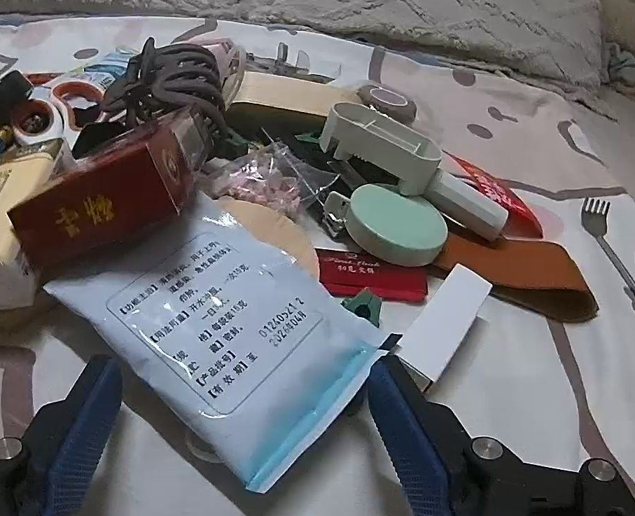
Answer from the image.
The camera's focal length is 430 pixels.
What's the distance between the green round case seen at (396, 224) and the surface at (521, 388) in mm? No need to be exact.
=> 90mm.
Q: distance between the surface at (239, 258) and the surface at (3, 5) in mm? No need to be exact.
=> 674mm.
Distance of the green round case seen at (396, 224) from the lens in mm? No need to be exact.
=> 192mm.
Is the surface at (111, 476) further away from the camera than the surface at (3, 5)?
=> Nope.
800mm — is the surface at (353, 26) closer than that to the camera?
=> Yep.
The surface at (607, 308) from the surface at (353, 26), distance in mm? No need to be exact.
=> 512mm.
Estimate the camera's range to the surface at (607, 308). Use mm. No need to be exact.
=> 203mm.
